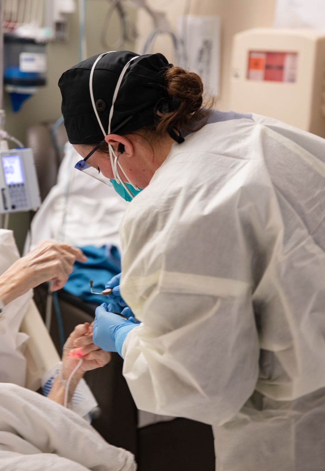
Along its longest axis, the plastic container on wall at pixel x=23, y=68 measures 0.8 feet.
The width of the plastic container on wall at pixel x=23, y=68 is 0.4 feet.
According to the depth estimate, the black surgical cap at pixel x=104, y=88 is 4.1 feet from the camera.
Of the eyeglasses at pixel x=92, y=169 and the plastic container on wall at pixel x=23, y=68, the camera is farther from the plastic container on wall.
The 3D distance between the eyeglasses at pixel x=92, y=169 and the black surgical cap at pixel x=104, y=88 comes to 0.7 feet.
